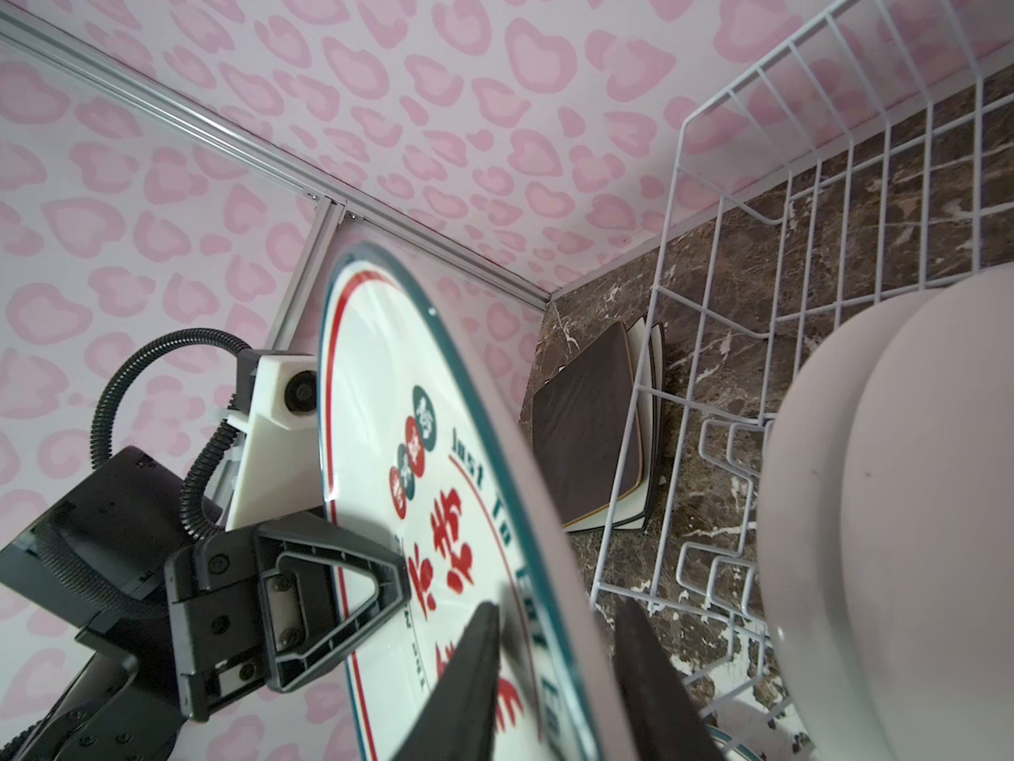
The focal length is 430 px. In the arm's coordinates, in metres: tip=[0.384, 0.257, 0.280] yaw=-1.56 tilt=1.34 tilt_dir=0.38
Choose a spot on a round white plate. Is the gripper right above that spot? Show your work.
Round white plate: at (431, 475)
Spot straight below the gripper: (548, 624)
Gap right in the image: about -0.028 m
Gap up in the image: about 0.039 m
Image right, in the arm's axes = (cos(yaw), sin(yaw)) = (cos(-1.56), sin(-1.56)) = (0.011, -1.000)
Image up, in the arm's axes = (-sin(yaw), cos(yaw)) = (1.000, 0.011)
Move = gap right * image right + gap up * image up = -0.028 * (0.011, -1.000) + 0.039 * (1.000, 0.011) = (0.039, 0.028) m
Goal = tip + move = (0.384, 0.257) + (0.039, 0.028) = (0.423, 0.285) m
Distance to move = sqrt(0.039^2 + 0.028^2) = 0.048 m
Lined up (within 0.02 m)? 0.048 >= 0.02, so no
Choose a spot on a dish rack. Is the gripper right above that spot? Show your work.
Dish rack: at (959, 131)
Spot straight below the gripper: (548, 624)
Gap right in the image: about 0.138 m
Gap up in the image: about 0.298 m
Image right, in the arm's axes = (cos(yaw), sin(yaw)) = (cos(-1.56), sin(-1.56)) = (0.011, -1.000)
Image up, in the arm's axes = (-sin(yaw), cos(yaw)) = (1.000, 0.011)
Move = gap right * image right + gap up * image up = 0.138 * (0.011, -1.000) + 0.298 * (1.000, 0.011) = (0.300, -0.135) m
Goal = tip + move = (0.384, 0.257) + (0.300, -0.135) = (0.684, 0.122) m
Distance to move = sqrt(0.300^2 + (-0.135)^2) = 0.329 m
Lined up (within 0.02 m)? 0.329 >= 0.02, so no
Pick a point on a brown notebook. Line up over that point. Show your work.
Brown notebook: at (580, 405)
Spot straight below the gripper: (548, 624)
Gap right in the image: about -0.256 m, after correcting for the viewing angle (in raw pixels, the point is right of the landing spot)
Gap up in the image: about 0.290 m
Image right, in the arm's axes = (cos(yaw), sin(yaw)) = (cos(-1.56), sin(-1.56)) = (0.011, -1.000)
Image up, in the arm's axes = (-sin(yaw), cos(yaw)) = (1.000, 0.011)
Move = gap right * image right + gap up * image up = -0.256 * (0.011, -1.000) + 0.290 * (1.000, 0.011) = (0.287, 0.259) m
Goal = tip + move = (0.384, 0.257) + (0.287, 0.259) = (0.671, 0.516) m
Distance to move = sqrt(0.287^2 + 0.259^2) = 0.387 m
Lined up to begin with (within 0.02 m)? 0.387 >= 0.02, so no
